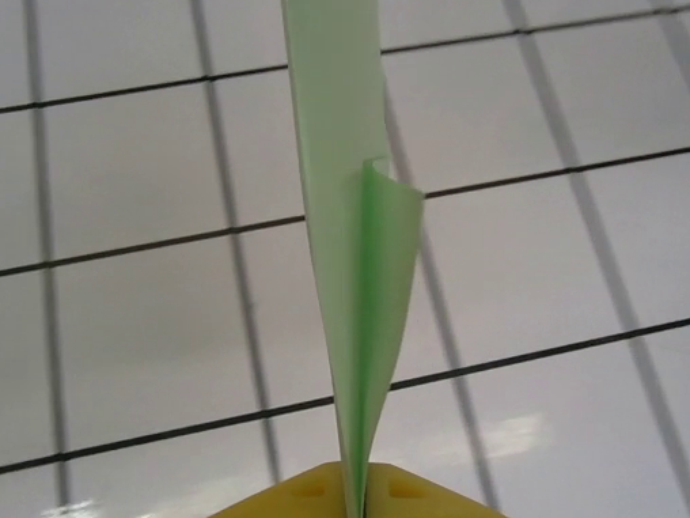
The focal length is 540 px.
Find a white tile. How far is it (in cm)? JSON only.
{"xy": [152, 326], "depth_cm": 27.7}
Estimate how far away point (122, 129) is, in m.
0.307
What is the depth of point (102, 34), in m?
0.324
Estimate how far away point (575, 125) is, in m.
0.322
